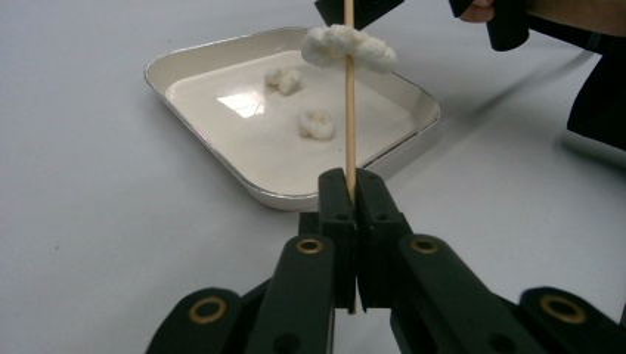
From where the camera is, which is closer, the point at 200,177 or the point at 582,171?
the point at 200,177

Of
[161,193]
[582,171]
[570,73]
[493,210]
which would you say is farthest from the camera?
[570,73]

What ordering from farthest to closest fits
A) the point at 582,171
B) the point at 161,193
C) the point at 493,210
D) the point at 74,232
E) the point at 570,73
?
the point at 570,73, the point at 582,171, the point at 493,210, the point at 161,193, the point at 74,232

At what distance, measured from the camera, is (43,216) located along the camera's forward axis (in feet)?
0.45

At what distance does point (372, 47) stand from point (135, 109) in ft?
0.55

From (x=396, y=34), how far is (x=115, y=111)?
0.28 metres

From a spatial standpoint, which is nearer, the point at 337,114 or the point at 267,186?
the point at 267,186

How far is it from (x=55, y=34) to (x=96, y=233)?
0.657 ft

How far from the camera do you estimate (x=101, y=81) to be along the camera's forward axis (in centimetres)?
21.0

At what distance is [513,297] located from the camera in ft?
0.47

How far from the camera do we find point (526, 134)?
0.24 m

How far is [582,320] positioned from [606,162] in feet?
0.82

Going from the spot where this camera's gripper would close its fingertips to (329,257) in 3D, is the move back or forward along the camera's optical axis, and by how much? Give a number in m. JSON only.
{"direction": "back", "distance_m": 0.056}

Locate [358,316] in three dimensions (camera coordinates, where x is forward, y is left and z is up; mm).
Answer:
(128, -18, -56)

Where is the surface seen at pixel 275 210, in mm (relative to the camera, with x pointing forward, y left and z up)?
(159, 19, -16)

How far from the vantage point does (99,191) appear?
0.15 m

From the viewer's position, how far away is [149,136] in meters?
0.18

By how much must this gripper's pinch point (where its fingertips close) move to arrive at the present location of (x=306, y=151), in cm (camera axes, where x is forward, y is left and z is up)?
(7.5, 1.4, 2.3)

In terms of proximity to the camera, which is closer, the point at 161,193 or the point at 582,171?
the point at 161,193

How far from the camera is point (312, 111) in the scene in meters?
0.20

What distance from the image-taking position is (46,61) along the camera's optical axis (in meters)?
0.22

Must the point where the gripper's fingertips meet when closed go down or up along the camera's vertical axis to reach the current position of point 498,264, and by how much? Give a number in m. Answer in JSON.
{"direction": "down", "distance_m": 0.035}

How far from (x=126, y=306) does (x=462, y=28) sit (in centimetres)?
43.6

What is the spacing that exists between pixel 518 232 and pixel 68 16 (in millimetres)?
367

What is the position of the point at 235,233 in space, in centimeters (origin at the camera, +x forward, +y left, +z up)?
(14.6, 3.6, -2.6)

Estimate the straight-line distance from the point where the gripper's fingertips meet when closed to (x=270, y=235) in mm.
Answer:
50

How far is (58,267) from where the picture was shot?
12.4 centimetres
